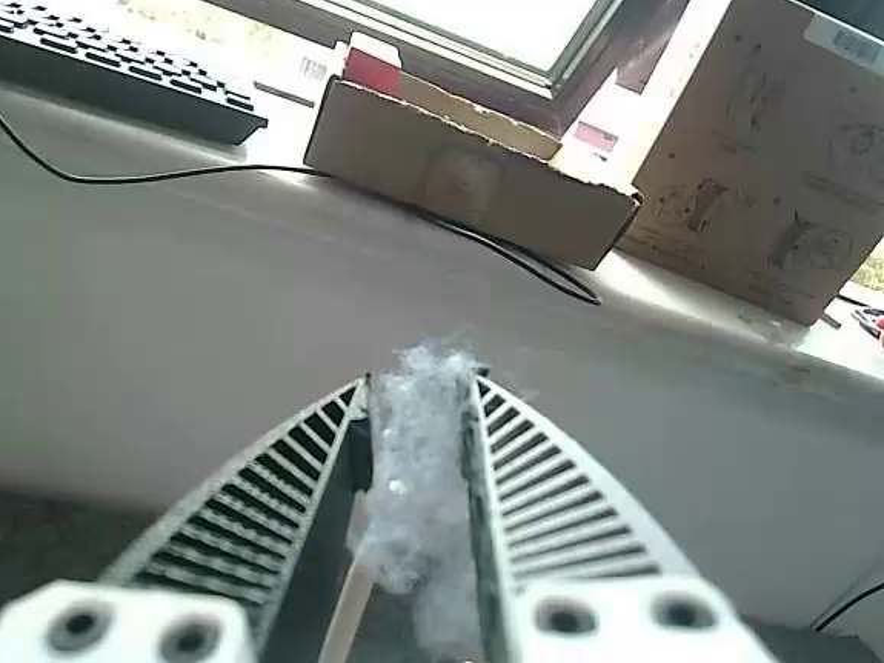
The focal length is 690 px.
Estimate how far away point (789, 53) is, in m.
0.415
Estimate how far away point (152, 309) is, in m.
0.405
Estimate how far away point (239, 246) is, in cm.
38.5
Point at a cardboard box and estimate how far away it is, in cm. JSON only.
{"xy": [752, 159], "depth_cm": 44.8}
